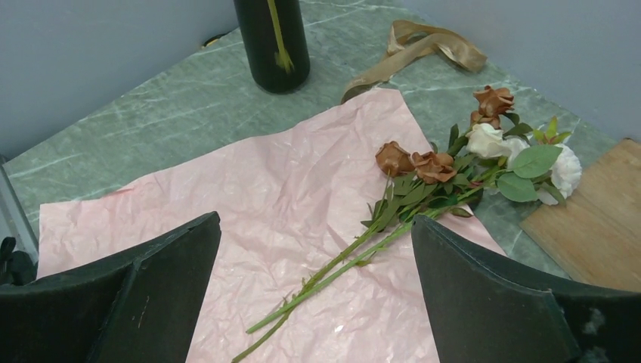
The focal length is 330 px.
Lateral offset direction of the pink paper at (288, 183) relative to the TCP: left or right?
left
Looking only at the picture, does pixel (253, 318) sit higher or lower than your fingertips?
lower
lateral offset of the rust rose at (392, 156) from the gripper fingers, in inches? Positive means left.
-3.6
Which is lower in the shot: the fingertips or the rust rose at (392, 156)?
the fingertips
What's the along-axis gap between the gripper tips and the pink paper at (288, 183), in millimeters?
209
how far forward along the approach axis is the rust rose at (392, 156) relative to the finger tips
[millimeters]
221
